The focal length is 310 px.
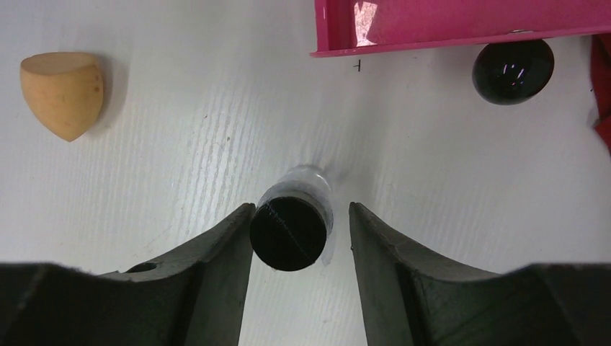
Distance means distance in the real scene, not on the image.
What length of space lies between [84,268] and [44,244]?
0.034 m

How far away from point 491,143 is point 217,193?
18.0 cm

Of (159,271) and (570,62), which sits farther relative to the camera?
(570,62)

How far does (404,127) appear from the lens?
0.644 ft

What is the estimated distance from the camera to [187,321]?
0.061 m

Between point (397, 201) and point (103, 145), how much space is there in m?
0.203

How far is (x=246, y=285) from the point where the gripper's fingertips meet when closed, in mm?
44

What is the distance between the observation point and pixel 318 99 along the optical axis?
19.8 cm

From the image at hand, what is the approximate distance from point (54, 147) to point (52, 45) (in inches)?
2.69

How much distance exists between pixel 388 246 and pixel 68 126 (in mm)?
200

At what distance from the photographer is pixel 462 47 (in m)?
0.188

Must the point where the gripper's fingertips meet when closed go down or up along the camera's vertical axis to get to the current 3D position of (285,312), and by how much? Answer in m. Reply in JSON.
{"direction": "down", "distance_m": 0.081}

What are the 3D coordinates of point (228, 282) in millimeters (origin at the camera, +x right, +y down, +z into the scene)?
(-22, 32, 92)

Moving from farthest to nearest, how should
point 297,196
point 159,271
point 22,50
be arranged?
point 22,50 > point 297,196 > point 159,271

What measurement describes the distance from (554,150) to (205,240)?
21.1 centimetres

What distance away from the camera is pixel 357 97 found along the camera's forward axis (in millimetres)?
196

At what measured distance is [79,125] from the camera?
0.627ft

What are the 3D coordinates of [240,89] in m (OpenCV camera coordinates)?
(-0.041, -0.055, 0.201)

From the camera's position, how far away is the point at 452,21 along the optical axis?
14.9cm

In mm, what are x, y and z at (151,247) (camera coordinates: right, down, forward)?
(-108, 52, 220)

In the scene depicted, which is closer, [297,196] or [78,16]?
[297,196]

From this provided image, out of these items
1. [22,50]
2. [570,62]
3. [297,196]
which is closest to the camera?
[297,196]

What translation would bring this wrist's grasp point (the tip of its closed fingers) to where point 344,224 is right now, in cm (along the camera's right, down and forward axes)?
(2.8, 1.7, 5.8)

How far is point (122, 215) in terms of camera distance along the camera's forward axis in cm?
21.9

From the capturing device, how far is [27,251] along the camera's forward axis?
22.8 centimetres

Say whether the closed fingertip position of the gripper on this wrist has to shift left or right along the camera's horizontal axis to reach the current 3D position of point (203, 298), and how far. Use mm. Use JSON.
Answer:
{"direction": "left", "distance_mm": 21}

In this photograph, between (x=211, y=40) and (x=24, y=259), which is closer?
(x=211, y=40)
